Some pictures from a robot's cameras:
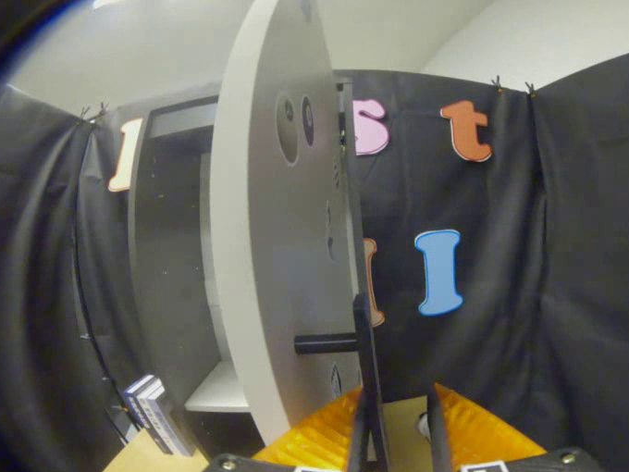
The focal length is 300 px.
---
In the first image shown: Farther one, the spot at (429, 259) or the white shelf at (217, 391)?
the spot at (429, 259)

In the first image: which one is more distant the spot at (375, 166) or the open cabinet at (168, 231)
the spot at (375, 166)

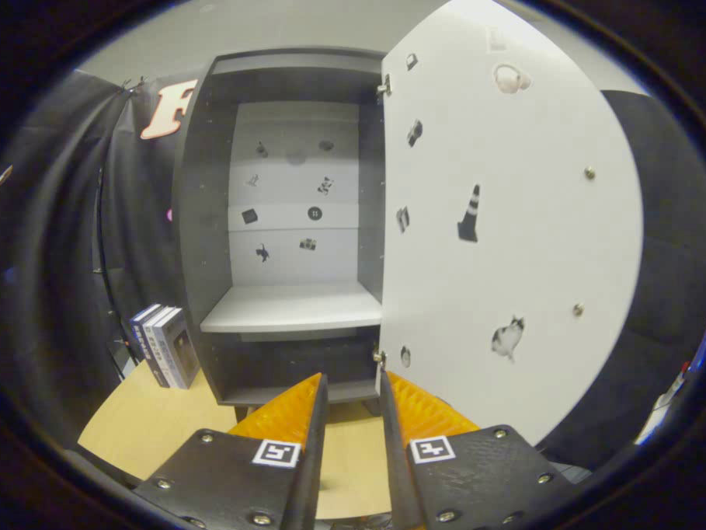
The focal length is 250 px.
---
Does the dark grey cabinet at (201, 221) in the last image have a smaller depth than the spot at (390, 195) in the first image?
yes

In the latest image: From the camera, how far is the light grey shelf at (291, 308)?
around 47.6 cm

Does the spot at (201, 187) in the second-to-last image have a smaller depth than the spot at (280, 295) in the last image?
no

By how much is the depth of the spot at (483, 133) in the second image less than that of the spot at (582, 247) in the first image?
56.5 cm

